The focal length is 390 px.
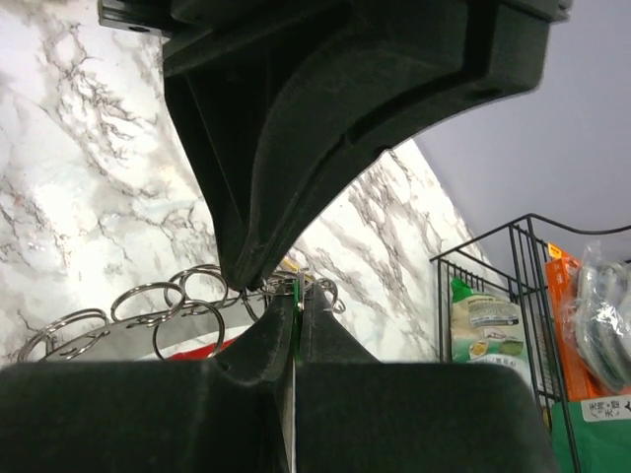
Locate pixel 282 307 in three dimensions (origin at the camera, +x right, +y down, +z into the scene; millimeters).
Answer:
(-10, 20, 113)

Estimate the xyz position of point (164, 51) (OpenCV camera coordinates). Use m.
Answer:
(-0.048, -0.059, 0.120)

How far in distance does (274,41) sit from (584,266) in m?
0.523

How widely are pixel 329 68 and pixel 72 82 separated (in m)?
0.490

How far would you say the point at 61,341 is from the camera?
0.332 m

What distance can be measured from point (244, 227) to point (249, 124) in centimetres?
3.4

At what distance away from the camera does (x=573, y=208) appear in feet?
1.898

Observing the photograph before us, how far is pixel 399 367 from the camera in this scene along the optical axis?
33 millimetres

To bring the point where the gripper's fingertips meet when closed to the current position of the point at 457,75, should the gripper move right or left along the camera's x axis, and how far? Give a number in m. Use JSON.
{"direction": "right", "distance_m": 0.031}

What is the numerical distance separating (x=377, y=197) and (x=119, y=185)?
36.5cm

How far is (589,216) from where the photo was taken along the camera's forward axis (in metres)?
0.567

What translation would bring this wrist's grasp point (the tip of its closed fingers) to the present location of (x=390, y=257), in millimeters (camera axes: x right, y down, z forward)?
(114, 9, 424)

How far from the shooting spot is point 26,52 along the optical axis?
0.423m

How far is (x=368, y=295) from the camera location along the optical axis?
1.712 ft

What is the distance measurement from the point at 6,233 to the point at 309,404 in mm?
420

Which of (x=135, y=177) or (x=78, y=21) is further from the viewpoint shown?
(x=78, y=21)

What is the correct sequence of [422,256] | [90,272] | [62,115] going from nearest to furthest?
[90,272] → [62,115] → [422,256]

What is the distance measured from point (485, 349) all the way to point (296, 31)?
0.498 metres

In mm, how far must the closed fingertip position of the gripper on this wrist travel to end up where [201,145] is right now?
64

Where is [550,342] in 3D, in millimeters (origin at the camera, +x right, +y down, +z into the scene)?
(246, 110, 406)

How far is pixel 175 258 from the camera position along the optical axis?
1.352 feet

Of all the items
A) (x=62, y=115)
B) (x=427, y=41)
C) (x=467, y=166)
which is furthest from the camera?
(x=467, y=166)

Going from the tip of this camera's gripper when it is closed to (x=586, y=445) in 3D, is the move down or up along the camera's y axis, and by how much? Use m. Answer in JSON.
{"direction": "down", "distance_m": 0.169}

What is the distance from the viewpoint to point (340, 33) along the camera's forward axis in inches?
2.37

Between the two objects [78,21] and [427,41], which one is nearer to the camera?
[427,41]

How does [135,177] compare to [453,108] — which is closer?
[453,108]

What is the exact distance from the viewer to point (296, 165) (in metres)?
0.094
